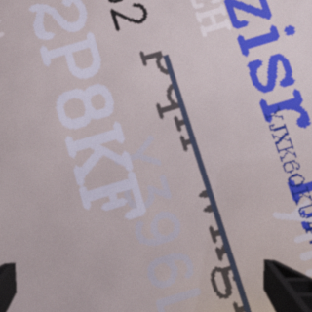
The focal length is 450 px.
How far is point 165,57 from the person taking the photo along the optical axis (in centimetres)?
22.9

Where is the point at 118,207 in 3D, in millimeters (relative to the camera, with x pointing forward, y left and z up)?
(221, 18, -25)

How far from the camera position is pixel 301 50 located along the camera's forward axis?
0.753 feet

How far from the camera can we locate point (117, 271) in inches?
8.56

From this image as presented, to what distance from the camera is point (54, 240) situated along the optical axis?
0.219 metres

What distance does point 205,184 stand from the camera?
0.728 feet

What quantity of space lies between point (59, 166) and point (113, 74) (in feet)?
0.177

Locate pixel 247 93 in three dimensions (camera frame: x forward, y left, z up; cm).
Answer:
(22.7, -4.6, 3.2)

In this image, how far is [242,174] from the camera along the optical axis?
0.223 metres

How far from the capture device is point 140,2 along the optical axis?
232mm

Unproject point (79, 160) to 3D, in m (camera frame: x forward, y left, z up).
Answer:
(0.223, 0.038, -0.002)

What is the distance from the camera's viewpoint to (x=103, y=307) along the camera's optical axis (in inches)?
8.49

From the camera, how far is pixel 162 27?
0.756 ft
